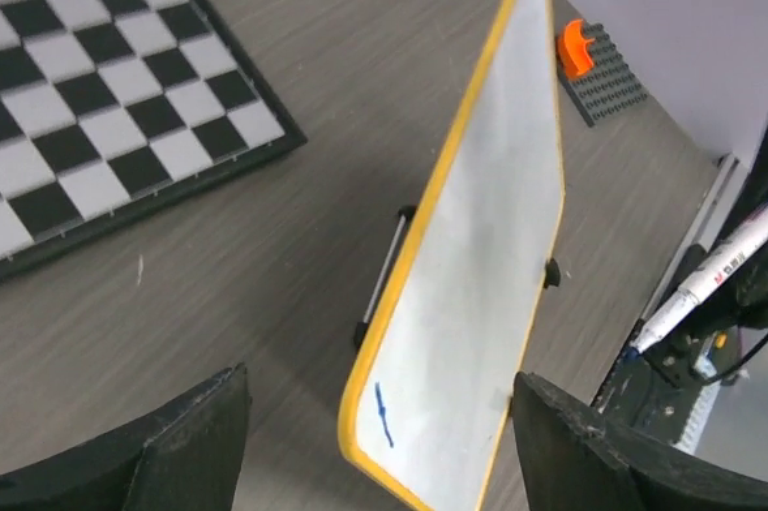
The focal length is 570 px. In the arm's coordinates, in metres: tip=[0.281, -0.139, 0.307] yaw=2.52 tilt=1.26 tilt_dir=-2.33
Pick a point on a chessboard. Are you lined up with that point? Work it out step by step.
Chessboard: pixel (44, 112)
Going straight down, the gripper lands at: (220, 470)
Error right in the image: about -0.154 m
Error up in the image: about 0.243 m
Image right, in the arm's axes = (cos(yaw), sin(yaw)) = (cos(2.52), sin(2.52)) = (-0.813, 0.582)
Image up, in the arm's axes = (-sin(yaw), cos(yaw)) = (-0.582, -0.813)
Move = error right * image right + error up * image up = -0.154 * (-0.813, 0.582) + 0.243 * (-0.582, -0.813) = (-0.016, -0.287) m
Goal = tip + move = (0.281, -0.139) + (-0.016, -0.287) = (0.265, -0.426) m
Distance to move = sqrt((-0.016)^2 + (-0.287)^2) = 0.287 m
Lined up (within 0.02 m)? 0.287 >= 0.02, so no
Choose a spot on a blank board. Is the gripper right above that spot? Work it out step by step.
Blank board: pixel (440, 356)
Going straight down, the gripper lands at: (220, 470)
Error right in the image: about 0.089 m
Error up in the image: about 0.050 m
Image right, in the arm's axes = (cos(yaw), sin(yaw)) = (cos(2.52), sin(2.52)) = (-0.813, 0.582)
Image up, in the arm's axes = (-sin(yaw), cos(yaw)) = (-0.582, -0.813)
Move = error right * image right + error up * image up = 0.089 * (-0.813, 0.582) + 0.050 * (-0.582, -0.813) = (-0.101, 0.011) m
Goal = tip + move = (0.281, -0.139) + (-0.101, 0.011) = (0.180, -0.128) m
Distance to move = sqrt((-0.101)^2 + 0.011^2) = 0.102 m
Lined up (within 0.02 m)? 0.102 >= 0.02, so no
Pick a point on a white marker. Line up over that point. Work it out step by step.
White marker: pixel (751, 235)
Going straight down, the gripper lands at: (220, 470)
Error right in the image: about 0.144 m
Error up in the image: about 0.065 m
Image right, in the arm's axes = (cos(yaw), sin(yaw)) = (cos(2.52), sin(2.52)) = (-0.813, 0.582)
Image up, in the arm's axes = (-sin(yaw), cos(yaw)) = (-0.582, -0.813)
Move = error right * image right + error up * image up = 0.144 * (-0.813, 0.582) + 0.065 * (-0.582, -0.813) = (-0.155, 0.031) m
Goal = tip + move = (0.281, -0.139) + (-0.155, 0.031) = (0.126, -0.108) m
Distance to move = sqrt((-0.155)^2 + 0.031^2) = 0.158 m
Already lined up (within 0.02 m)? 0.158 >= 0.02, so no
